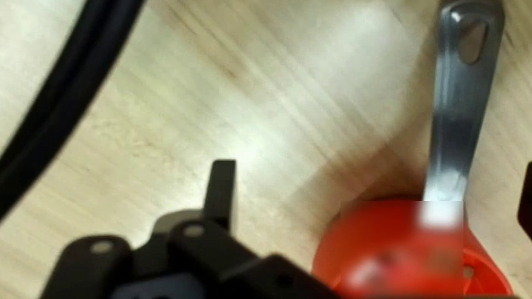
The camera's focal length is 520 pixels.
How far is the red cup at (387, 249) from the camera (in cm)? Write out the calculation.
Real size ≈ 6.1 cm
Edges: (316, 251), (482, 247)
Size in pixels = √((482 - 316)² + (251 - 247)²) = 166 px
Depth = focal length · real size / size in pixels = 520 · 6.1 / 166 = 19.1 cm
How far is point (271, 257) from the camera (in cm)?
9.8
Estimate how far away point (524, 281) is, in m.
0.236
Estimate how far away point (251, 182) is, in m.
0.202
